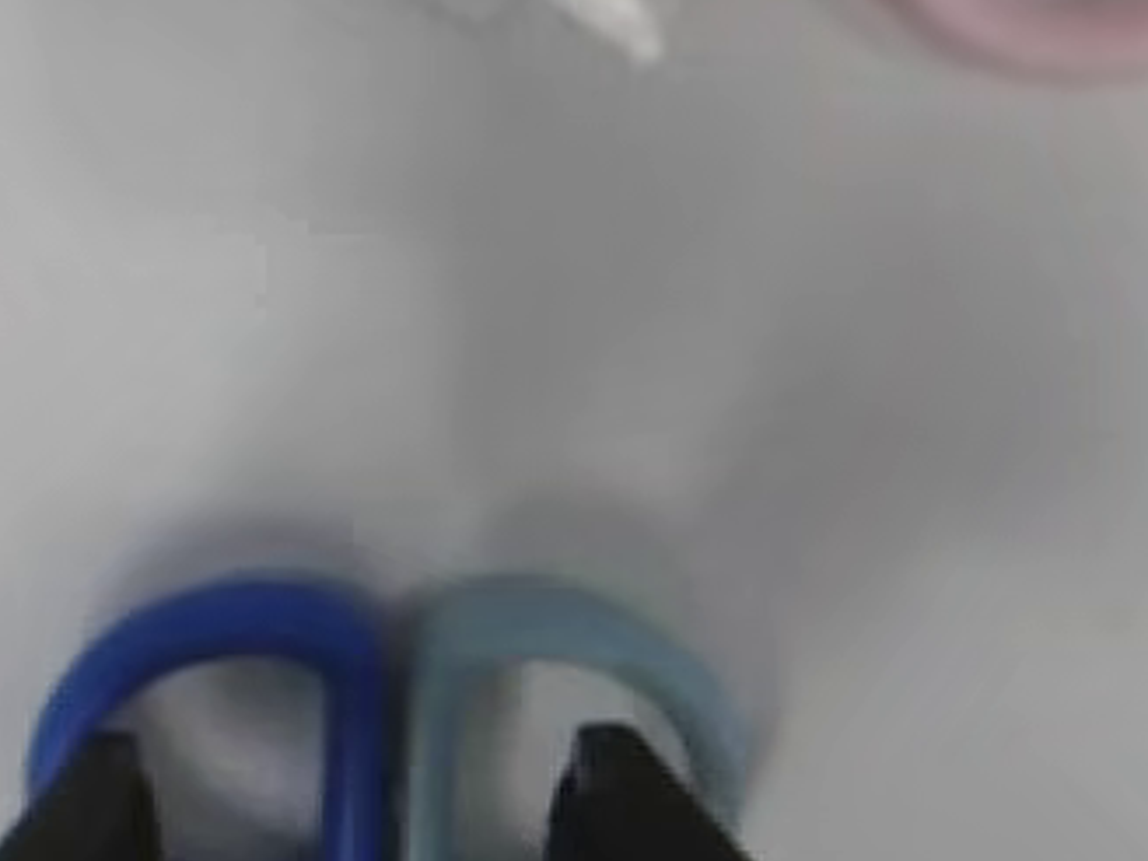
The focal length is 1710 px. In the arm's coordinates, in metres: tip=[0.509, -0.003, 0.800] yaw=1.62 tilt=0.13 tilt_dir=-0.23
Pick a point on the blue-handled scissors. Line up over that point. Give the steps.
Blue-handled scissors: at (362, 841)
Where the gripper would land: (345, 752)
Gap right in the picture ≈ 0.001 m
Gap up in the picture ≈ -0.007 m
Picture right, in the arm's axes = (cos(yaw), sin(yaw)) = (cos(1.62), sin(1.62)) = (-0.049, 0.999)
Picture up, in the arm's axes = (-sin(yaw), cos(yaw)) = (-0.999, -0.049)
Move = gap right × picture right + gap up × picture up = 0.001 × (-0.049, 0.999) + (-0.007) × (-0.999, -0.049) = (0.007, 0.001) m
Goal = tip + move = (0.509, -0.003) + (0.007, 0.001) = (0.516, -0.002) m
Distance to move = √(0.007² + 0.001²) = 0.007 m
Lined up before moving (within 0.02 m)? 0.007 < 0.02, so yes
